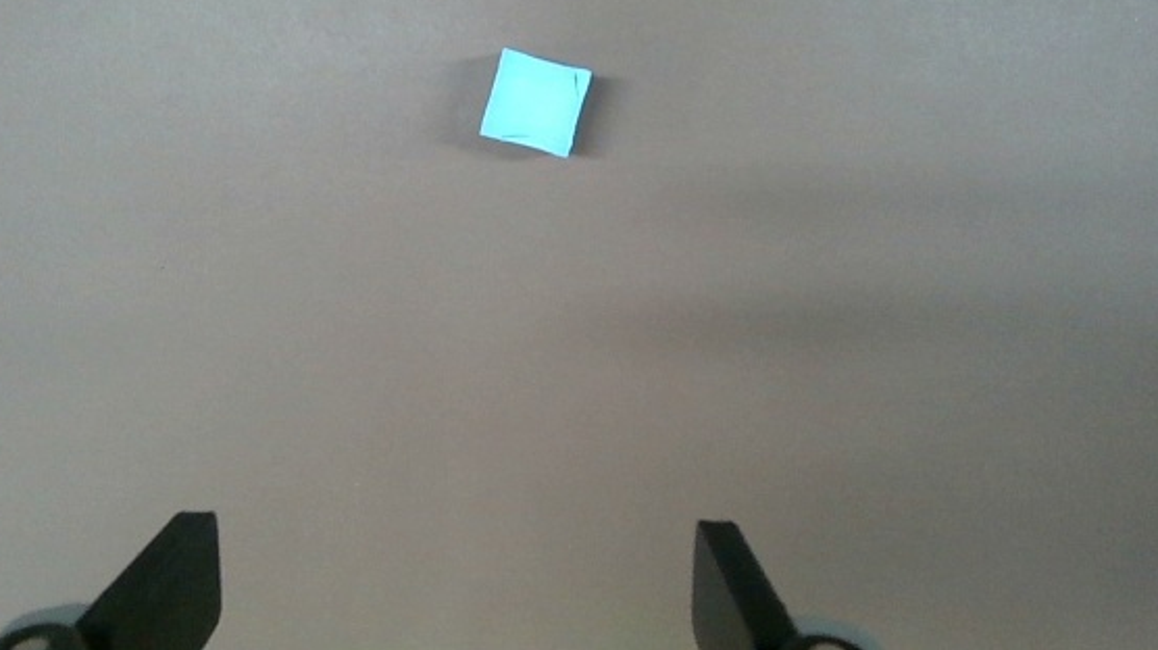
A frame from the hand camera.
The sky-blue block is approximately 2.3 inches in width.
